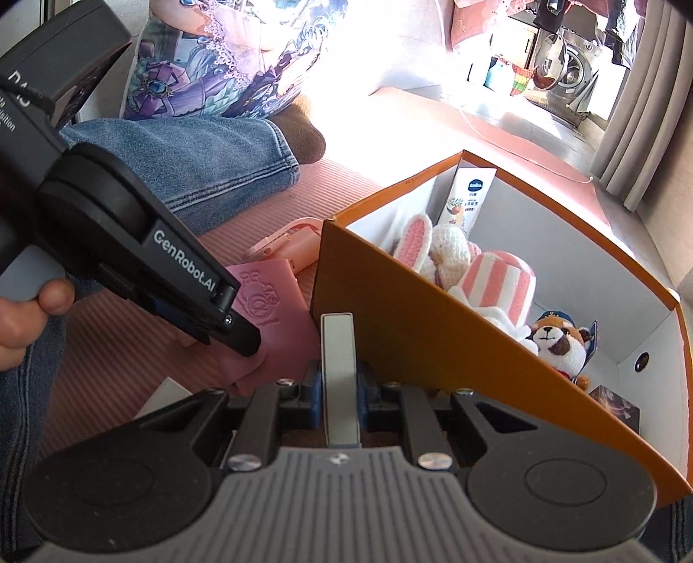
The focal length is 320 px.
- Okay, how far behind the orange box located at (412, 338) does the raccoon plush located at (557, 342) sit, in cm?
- 3.9 centimeters
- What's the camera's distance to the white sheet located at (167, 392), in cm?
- 17.8 centimeters
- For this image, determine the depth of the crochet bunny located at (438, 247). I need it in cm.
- 24.2 centimeters
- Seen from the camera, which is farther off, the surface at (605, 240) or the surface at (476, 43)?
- The surface at (476, 43)
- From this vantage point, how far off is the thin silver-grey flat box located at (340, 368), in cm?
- 11.6 centimeters
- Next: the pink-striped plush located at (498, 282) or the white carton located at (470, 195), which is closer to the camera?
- The pink-striped plush
